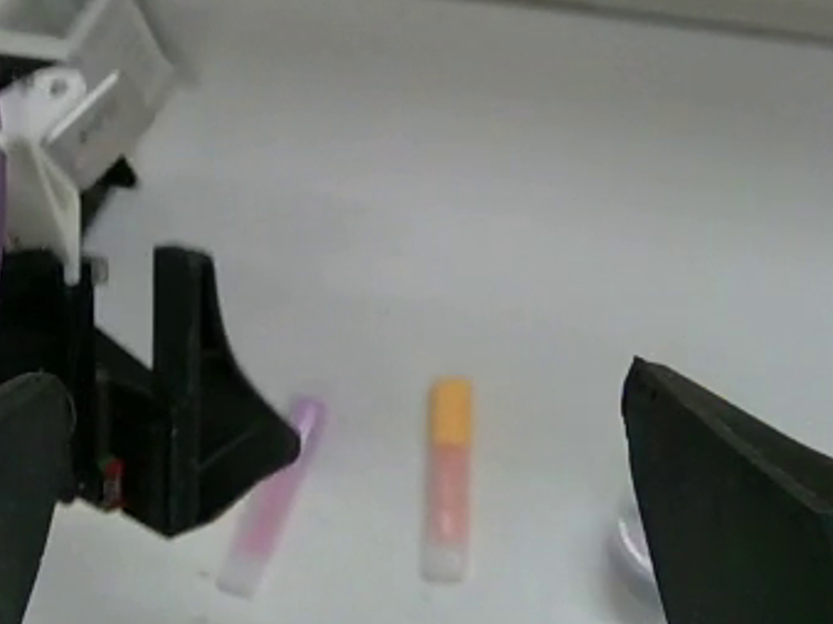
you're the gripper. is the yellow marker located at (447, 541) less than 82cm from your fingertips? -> Yes.
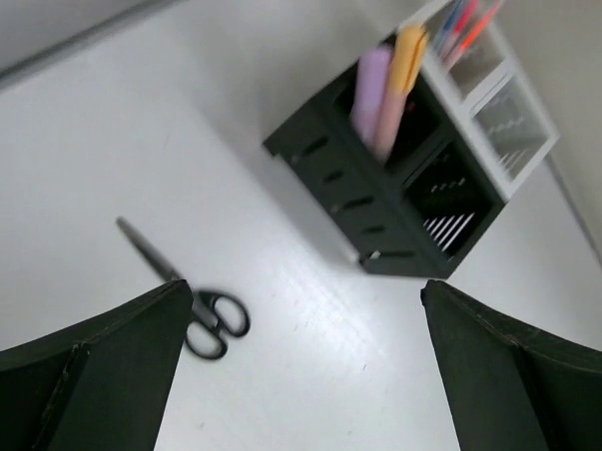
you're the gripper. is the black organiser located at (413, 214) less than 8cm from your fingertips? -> No.
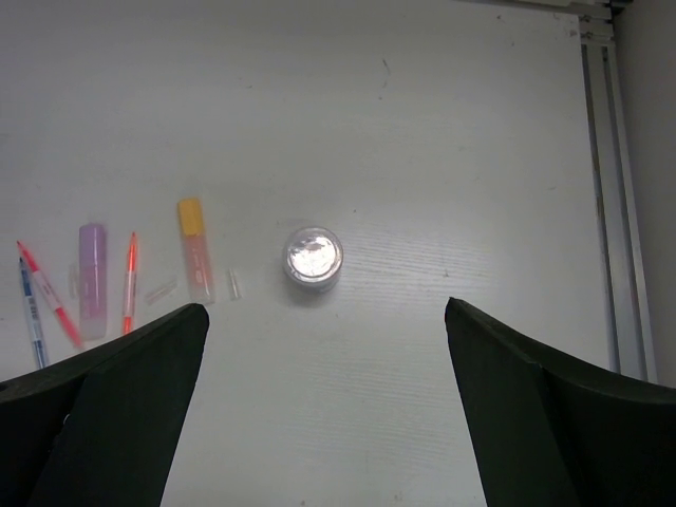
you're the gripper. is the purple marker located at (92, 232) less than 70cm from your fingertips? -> Yes.
